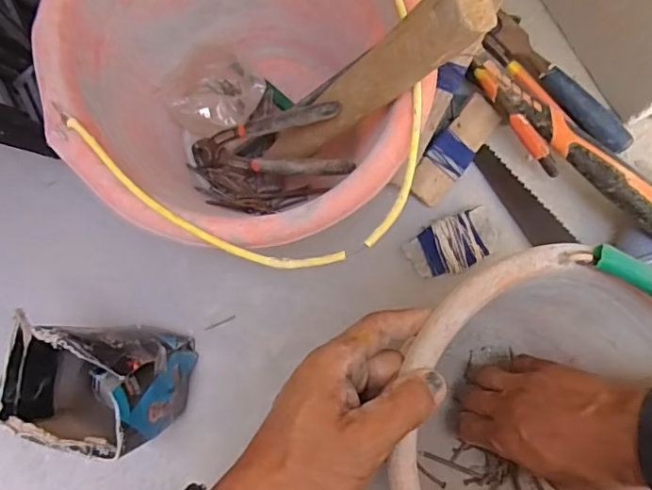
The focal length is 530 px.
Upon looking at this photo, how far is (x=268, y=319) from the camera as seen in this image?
0.538 meters

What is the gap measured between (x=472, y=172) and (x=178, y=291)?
32.5 centimetres

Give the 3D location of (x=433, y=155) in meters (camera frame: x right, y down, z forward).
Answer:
(0.106, -0.089, 0.526)

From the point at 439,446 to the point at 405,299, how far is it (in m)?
0.140

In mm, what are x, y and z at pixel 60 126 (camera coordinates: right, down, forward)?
(-183, -81, 367)

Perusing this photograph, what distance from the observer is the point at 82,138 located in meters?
0.364

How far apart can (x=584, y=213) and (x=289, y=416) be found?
387mm

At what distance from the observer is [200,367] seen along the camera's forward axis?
1.767 ft

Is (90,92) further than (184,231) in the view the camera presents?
Yes

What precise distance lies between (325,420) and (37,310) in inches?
15.95

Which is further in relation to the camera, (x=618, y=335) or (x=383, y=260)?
(x=383, y=260)

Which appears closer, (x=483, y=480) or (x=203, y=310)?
(x=483, y=480)

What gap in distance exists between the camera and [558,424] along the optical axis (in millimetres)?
386

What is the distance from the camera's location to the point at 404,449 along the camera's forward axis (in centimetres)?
31.5

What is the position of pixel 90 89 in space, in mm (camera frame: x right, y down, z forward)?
(-182, -121, 413)

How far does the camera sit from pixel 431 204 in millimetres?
535

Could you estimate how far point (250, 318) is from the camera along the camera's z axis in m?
0.539

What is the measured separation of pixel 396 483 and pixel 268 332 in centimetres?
25.0

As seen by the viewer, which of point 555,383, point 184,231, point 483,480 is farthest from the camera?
point 483,480

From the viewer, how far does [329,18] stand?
49.3 cm

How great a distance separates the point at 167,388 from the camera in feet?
1.550

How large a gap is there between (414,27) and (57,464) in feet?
1.701

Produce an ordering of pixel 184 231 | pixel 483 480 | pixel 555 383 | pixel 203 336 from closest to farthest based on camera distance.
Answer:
pixel 184 231 → pixel 555 383 → pixel 483 480 → pixel 203 336
